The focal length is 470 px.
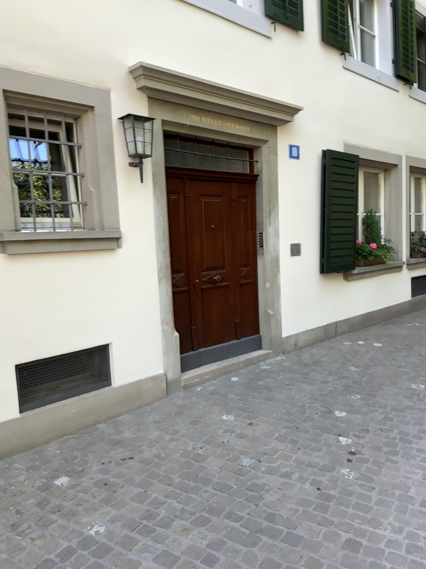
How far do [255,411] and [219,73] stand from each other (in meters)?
3.15

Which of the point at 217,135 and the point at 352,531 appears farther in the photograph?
the point at 217,135

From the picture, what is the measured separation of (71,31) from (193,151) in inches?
60.2

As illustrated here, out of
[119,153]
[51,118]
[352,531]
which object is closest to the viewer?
[352,531]

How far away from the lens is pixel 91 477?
2918 millimetres

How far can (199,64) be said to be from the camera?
14.5 feet

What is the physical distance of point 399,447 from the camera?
321 centimetres

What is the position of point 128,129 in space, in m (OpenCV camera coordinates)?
(-0.71, -1.28, 3.94)

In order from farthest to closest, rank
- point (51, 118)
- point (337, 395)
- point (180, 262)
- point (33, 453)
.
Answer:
point (180, 262), point (337, 395), point (51, 118), point (33, 453)

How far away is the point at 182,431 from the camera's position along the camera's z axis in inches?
139

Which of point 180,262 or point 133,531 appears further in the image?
point 180,262

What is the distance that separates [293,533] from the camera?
7.74 ft

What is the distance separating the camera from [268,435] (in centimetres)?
342

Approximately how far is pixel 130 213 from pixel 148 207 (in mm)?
202

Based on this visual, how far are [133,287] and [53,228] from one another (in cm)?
81

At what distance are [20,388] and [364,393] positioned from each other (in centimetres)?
284

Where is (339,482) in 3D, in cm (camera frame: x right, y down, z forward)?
(74, 117, 280)

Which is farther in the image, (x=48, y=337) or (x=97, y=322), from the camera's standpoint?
(x=97, y=322)

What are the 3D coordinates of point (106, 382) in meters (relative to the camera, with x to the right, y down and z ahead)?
(-0.89, 0.82, 3.92)

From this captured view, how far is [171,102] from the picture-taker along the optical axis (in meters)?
4.24

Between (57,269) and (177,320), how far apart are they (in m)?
1.44

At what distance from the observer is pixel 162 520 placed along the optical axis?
2482 millimetres

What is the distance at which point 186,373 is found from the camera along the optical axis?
182 inches
